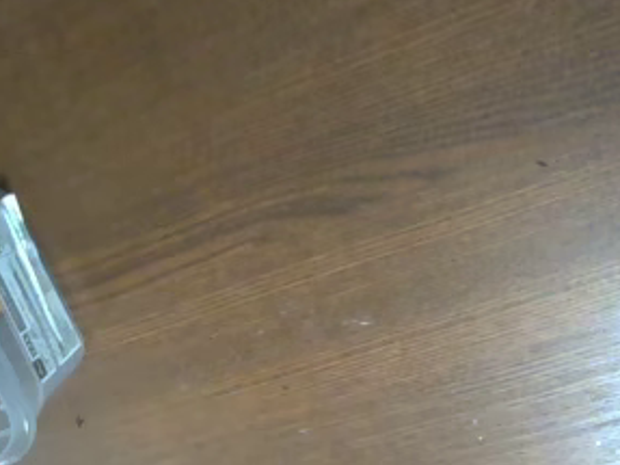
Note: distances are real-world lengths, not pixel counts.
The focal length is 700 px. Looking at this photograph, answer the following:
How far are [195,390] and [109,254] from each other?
0.091 metres

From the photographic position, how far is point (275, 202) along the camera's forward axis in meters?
0.368

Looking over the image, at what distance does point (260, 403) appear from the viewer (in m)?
0.392

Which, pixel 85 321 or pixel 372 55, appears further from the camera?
pixel 85 321

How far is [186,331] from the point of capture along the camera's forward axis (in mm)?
386

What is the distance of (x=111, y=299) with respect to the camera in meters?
0.385

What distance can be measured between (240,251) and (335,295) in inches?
2.18

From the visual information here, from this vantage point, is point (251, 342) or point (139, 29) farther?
point (251, 342)

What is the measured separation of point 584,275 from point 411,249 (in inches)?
3.38

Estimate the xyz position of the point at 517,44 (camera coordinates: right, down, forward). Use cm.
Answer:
(9.8, -9.0, 34.5)

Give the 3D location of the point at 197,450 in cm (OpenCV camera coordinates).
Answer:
(-6.5, 12.6, 40.1)

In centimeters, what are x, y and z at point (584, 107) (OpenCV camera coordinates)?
(13.0, -6.0, 34.9)

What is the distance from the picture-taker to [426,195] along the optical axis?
14.26 inches

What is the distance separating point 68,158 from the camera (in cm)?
37.0

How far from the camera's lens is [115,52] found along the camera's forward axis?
35.7 cm

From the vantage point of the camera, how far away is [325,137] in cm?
35.9

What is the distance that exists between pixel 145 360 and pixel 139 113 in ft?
0.453

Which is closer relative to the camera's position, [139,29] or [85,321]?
[139,29]

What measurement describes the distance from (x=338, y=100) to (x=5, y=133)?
0.595 ft

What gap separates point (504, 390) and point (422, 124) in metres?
0.146

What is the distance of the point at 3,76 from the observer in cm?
36.3
